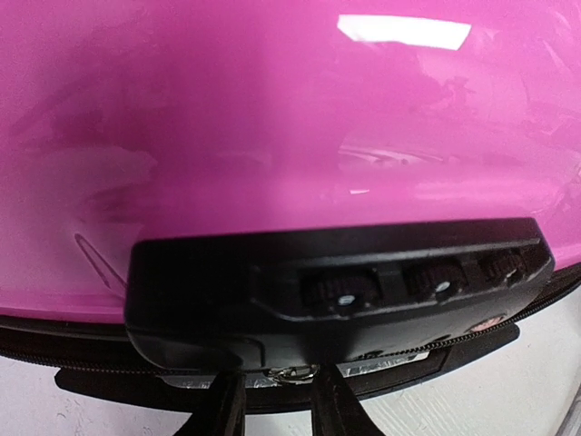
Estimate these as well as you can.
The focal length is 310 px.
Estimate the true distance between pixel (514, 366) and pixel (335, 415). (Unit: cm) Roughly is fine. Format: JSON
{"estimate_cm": 23}
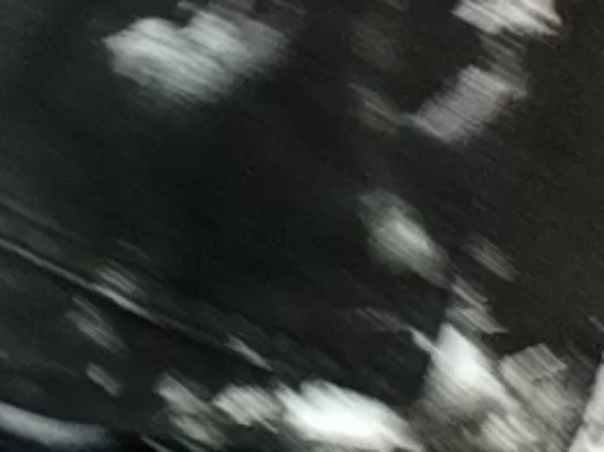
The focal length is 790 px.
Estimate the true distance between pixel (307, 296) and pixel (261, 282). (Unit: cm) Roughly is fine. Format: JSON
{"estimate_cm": 1}
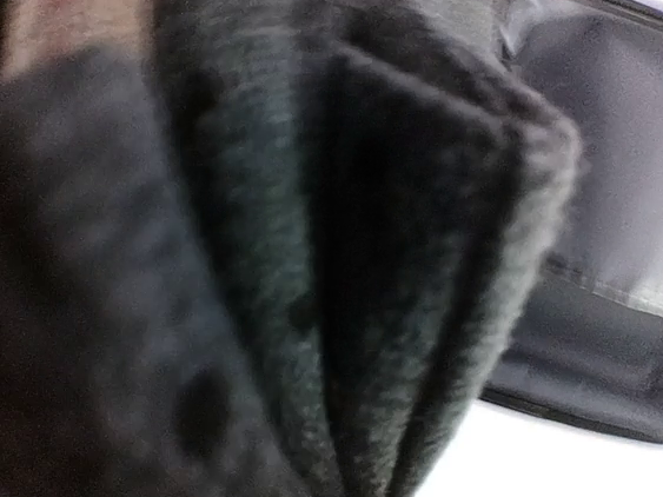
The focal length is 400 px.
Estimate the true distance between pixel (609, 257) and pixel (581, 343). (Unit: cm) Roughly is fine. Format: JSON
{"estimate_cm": 17}
